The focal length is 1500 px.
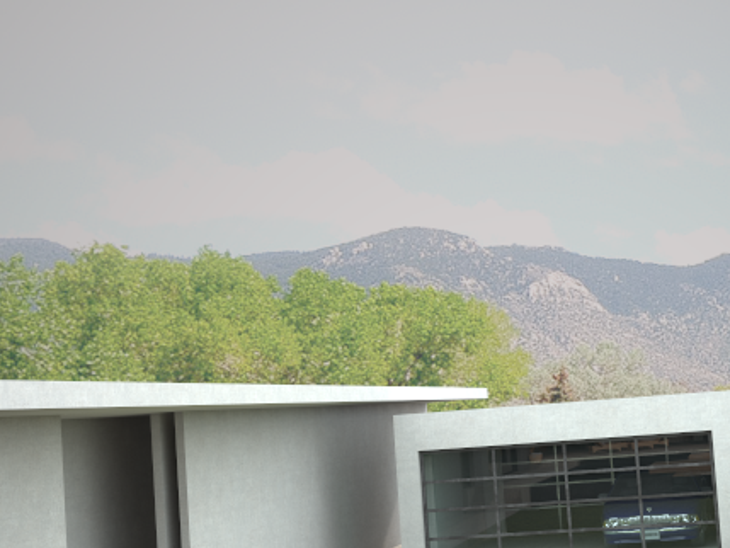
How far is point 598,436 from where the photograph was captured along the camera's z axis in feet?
83.9

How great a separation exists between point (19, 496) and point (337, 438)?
12446 mm

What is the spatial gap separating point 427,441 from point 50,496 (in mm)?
10266

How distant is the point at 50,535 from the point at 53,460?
83cm

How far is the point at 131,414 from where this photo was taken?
68.9 feet

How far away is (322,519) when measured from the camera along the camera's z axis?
88.9 feet

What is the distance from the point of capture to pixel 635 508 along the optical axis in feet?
83.5

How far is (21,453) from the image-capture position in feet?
54.5

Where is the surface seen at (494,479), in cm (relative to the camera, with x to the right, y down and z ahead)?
(226, 358, 2610)

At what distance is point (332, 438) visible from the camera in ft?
92.4

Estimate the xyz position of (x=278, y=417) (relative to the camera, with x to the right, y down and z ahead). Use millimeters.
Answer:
(-1411, 2386, 25176)

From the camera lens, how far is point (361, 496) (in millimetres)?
29788

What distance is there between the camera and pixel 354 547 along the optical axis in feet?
95.1

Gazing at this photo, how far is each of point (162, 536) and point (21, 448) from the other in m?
4.90

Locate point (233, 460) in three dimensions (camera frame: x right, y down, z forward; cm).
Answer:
(-194, 281, 2295)

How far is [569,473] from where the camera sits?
25.8 metres
